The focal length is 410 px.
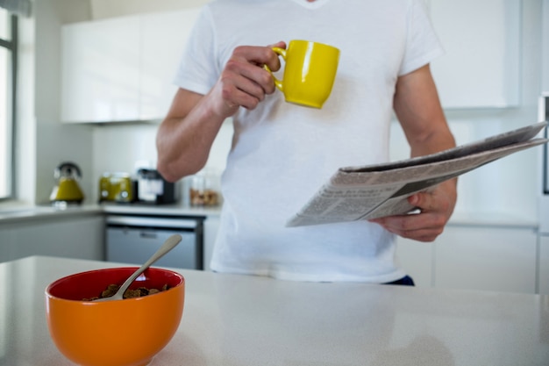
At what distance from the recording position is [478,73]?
6.93 feet

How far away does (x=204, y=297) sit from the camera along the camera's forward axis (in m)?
0.63

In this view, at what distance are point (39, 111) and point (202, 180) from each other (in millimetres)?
1167

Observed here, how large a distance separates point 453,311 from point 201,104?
21.0 inches

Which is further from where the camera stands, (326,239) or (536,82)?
(536,82)

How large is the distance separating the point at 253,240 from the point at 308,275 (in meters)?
0.13

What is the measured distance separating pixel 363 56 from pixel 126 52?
2269mm

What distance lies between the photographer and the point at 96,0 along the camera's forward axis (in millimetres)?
3156

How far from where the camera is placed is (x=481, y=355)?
17.2 inches

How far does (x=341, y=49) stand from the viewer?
824 mm

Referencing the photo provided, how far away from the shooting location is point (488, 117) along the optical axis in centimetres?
239

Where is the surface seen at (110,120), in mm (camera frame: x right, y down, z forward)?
(-1097, -418, 2783)

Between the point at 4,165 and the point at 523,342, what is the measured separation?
3064 millimetres

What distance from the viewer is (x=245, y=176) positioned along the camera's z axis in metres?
0.83

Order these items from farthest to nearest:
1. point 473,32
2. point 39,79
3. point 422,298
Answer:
1. point 39,79
2. point 473,32
3. point 422,298

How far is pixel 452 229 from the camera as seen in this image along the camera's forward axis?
2014 millimetres

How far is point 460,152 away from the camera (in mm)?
432

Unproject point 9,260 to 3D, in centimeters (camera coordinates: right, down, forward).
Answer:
(-131, 38, 204)

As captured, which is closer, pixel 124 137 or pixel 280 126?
pixel 280 126

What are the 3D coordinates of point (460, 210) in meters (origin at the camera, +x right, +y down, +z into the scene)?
(1.09, 0.16, 2.44)

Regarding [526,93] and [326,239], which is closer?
[326,239]

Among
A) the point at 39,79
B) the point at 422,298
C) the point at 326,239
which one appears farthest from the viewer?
the point at 39,79

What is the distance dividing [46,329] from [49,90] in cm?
275
